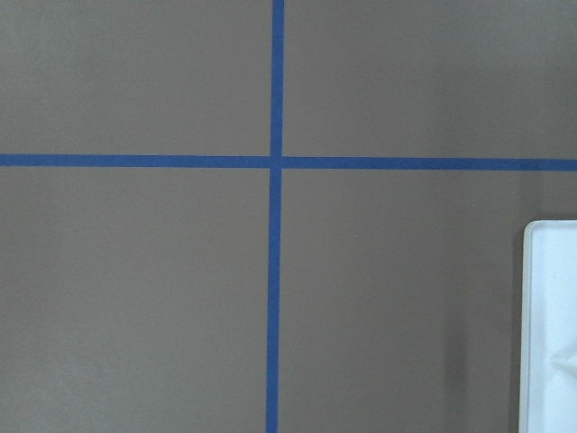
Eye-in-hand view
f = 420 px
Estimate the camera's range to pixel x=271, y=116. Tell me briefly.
I'd say 13.9 in.

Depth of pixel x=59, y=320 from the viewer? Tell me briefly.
The camera is 14.0 in from pixel x=59, y=320.

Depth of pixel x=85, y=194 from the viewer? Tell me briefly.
13.9 in, roughly.

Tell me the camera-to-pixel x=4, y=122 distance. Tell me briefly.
It's about 13.9 in away.

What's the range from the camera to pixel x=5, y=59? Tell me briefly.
About 13.8 in from the camera.

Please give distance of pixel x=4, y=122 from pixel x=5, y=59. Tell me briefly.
Roughly 2.1 in in a straight line.

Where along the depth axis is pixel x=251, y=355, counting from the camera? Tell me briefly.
It's about 14.0 in away.

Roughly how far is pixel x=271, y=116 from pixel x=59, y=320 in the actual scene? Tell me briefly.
My estimate is 9.8 in.

